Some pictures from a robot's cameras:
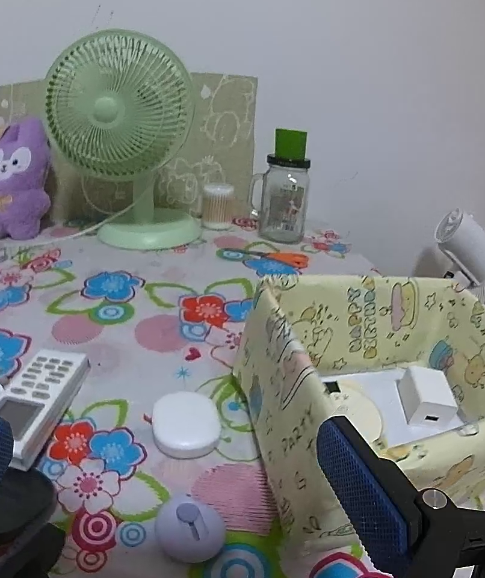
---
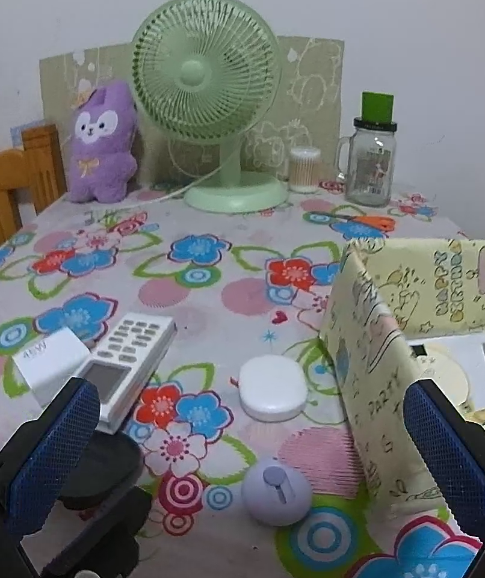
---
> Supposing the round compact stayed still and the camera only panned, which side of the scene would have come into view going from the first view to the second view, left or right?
left
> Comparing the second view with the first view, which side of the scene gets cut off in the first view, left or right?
left
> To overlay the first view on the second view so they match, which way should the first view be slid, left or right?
right
